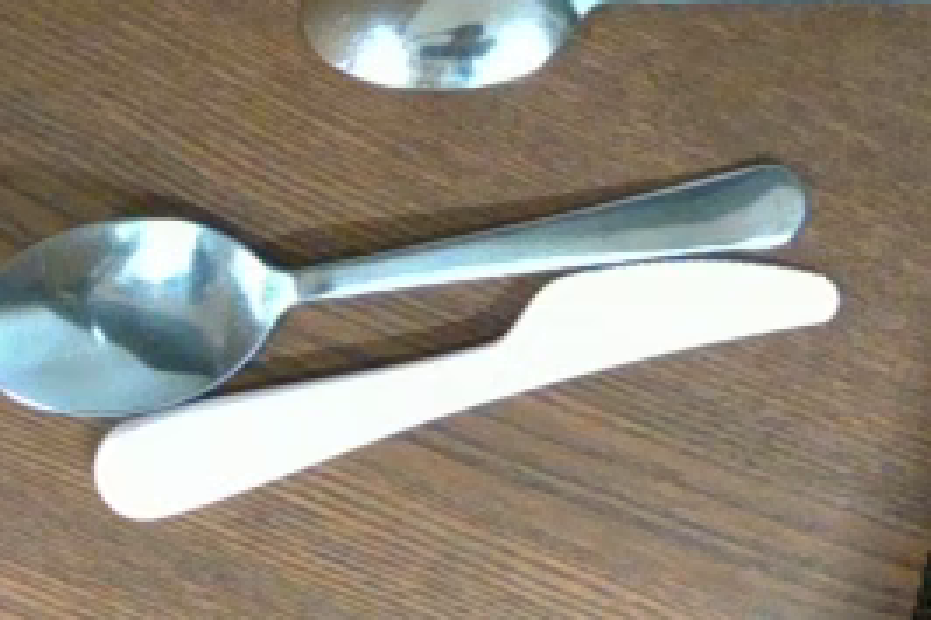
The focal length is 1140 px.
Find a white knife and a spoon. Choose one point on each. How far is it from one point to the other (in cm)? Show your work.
White knife: pixel (194, 453), depth: about 24.7 cm
Spoon: pixel (453, 1), depth: about 26.5 cm
Gap across the image: about 11.6 cm
Depth gap = 26.5 - 24.7 = 1.8 cm
Straight-line distance = sqrt(gap across the image^2 + depth gap^2) = sqrt(11.6^2 + 1.8^2) = 11.7 cm
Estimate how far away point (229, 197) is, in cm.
25.9
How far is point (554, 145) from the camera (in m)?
0.27
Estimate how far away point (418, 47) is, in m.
0.27
